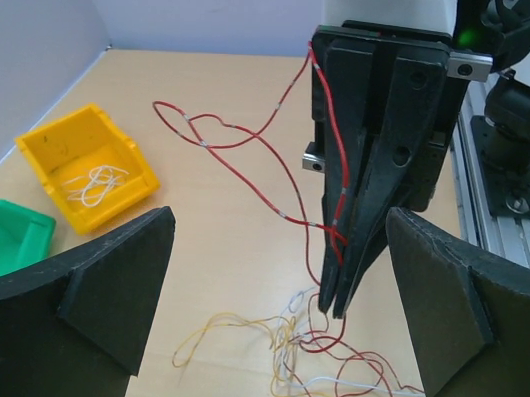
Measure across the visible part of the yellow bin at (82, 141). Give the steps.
Physical size ~ 11.8 cm
Edge pixels: (45, 189), (128, 137)
Size in the image = sqrt((128 - 45)**2 + (189 - 137)**2) = 98 px
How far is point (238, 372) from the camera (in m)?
0.394
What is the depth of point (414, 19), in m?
0.169
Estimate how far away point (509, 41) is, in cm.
25.5
